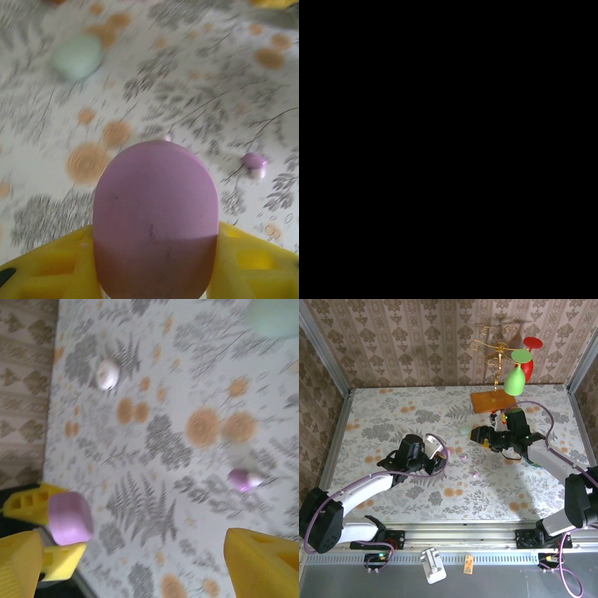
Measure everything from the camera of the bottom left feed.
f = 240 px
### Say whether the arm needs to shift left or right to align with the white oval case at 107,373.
Left

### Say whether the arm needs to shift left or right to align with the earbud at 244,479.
Right

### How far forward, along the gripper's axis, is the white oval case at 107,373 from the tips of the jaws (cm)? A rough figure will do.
32 cm

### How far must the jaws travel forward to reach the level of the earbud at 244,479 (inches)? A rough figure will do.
4 in

